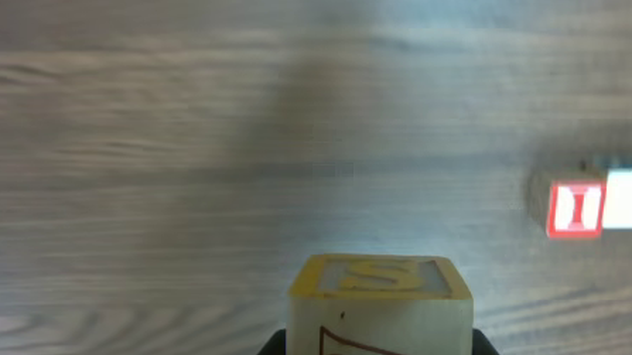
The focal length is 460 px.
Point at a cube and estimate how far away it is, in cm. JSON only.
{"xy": [379, 320], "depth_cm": 7.6}
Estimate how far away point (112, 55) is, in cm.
24.7
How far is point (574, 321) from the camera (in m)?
0.30
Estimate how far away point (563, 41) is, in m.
0.25
